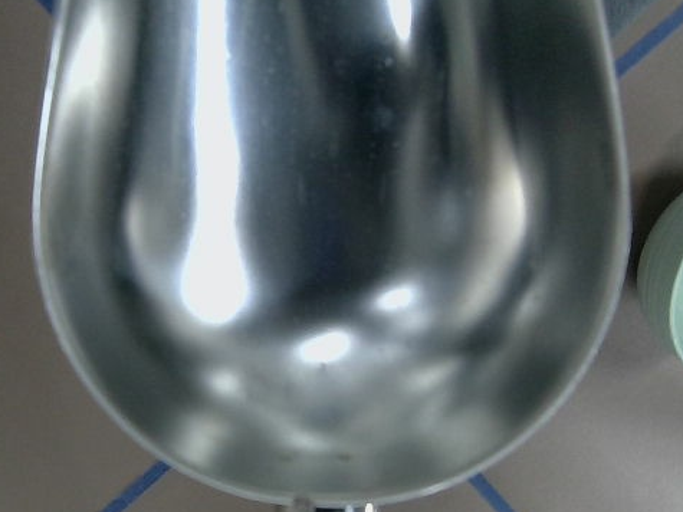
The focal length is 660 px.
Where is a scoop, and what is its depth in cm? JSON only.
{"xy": [334, 229], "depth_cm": 14.3}
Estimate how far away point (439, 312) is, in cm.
14.2
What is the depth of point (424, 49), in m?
0.147
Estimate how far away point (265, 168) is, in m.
0.144
